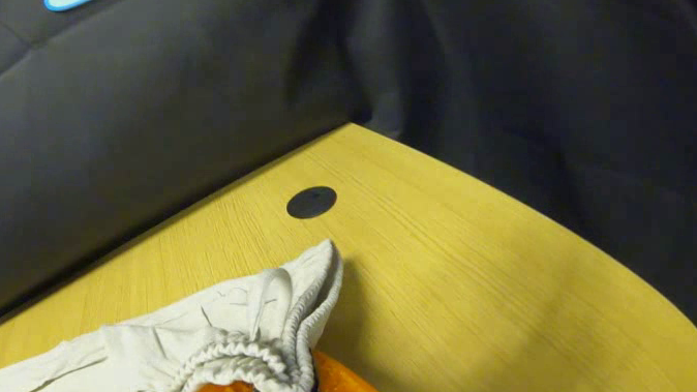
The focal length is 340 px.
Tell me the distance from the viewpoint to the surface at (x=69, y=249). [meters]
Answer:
approx. 0.319 meters
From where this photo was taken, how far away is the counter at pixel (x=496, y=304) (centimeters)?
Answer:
approx. 20.5 centimeters
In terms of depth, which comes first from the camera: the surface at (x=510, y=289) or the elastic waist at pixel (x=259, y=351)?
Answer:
the elastic waist at pixel (x=259, y=351)
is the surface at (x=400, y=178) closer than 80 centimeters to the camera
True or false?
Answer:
true
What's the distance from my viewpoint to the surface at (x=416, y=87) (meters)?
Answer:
approx. 0.531 meters
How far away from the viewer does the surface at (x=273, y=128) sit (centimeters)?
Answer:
approx. 43.1 centimeters
